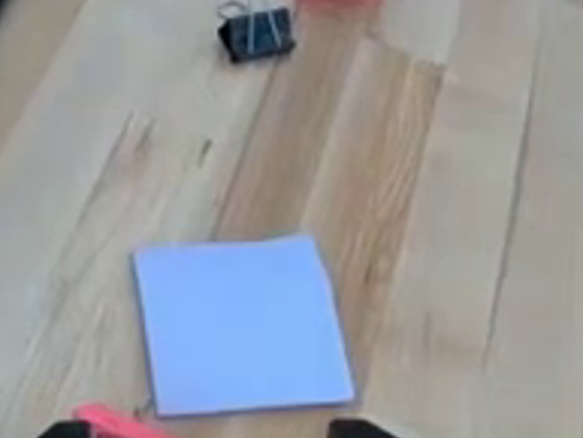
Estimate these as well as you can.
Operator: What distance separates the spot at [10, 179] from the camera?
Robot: About 15.8 inches
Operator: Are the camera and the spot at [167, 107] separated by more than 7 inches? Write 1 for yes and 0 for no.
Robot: 1
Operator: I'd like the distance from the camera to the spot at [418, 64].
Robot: About 20.0 inches
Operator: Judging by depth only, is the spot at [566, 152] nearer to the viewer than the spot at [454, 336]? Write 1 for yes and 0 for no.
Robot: 0
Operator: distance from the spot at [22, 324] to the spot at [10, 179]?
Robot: About 2.8 inches
